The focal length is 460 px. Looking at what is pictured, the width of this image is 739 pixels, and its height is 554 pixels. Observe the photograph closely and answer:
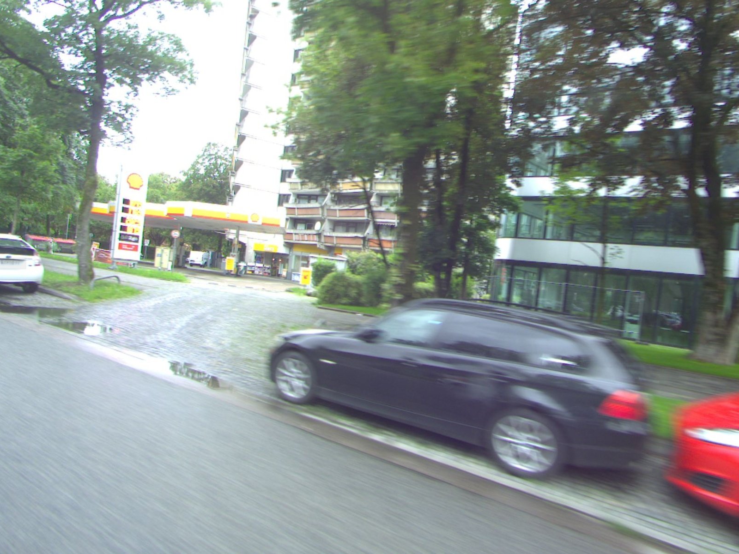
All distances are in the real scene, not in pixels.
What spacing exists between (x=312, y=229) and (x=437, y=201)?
4173 centimetres

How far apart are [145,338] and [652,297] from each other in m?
21.5

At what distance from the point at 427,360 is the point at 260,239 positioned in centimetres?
5133

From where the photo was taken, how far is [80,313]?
10.6 metres

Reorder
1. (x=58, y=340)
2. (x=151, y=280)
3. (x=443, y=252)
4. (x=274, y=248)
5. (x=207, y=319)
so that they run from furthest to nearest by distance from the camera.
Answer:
(x=274, y=248) → (x=151, y=280) → (x=443, y=252) → (x=207, y=319) → (x=58, y=340)

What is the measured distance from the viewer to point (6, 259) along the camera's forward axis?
12.1 meters

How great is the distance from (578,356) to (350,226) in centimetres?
4572

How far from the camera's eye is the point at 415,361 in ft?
14.6

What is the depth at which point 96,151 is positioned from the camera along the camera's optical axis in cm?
1417

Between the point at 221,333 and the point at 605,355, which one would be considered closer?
the point at 605,355

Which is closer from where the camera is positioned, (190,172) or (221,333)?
(221,333)

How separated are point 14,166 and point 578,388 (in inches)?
796

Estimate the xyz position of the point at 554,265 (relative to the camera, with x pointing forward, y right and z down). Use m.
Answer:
(23.48, 9.73, -0.58)

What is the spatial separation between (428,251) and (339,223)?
36145mm

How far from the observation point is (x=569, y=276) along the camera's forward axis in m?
23.1

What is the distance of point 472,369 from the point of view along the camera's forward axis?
421cm

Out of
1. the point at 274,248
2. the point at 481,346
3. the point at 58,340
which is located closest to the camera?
the point at 481,346

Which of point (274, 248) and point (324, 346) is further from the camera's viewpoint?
point (274, 248)

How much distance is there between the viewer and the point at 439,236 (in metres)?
14.9

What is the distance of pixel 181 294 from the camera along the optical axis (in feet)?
52.1

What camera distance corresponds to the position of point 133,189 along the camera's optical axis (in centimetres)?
2482

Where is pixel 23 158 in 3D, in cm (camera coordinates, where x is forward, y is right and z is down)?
(1644, -1185, -392)

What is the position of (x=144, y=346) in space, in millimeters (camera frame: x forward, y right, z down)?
(7705, -3698, 1116)
